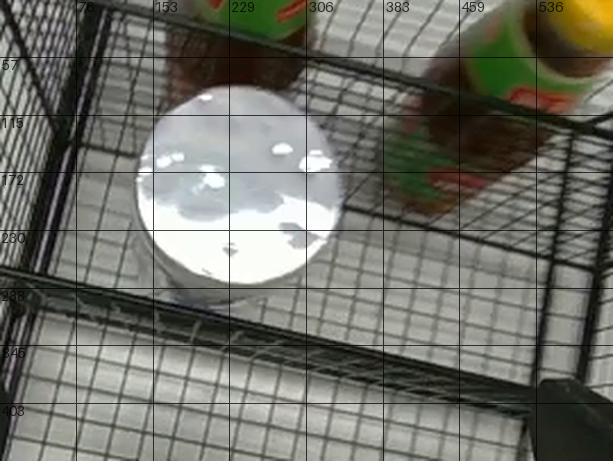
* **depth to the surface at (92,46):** 44 cm
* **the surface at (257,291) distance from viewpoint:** 26 cm
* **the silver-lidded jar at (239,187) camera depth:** 25 cm
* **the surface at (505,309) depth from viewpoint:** 44 cm
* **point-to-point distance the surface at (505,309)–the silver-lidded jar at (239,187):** 23 cm
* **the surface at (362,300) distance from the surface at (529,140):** 16 cm
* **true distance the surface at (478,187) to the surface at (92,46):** 20 cm
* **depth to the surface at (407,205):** 41 cm
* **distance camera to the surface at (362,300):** 43 cm
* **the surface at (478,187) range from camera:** 36 cm
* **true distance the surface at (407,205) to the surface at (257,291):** 17 cm
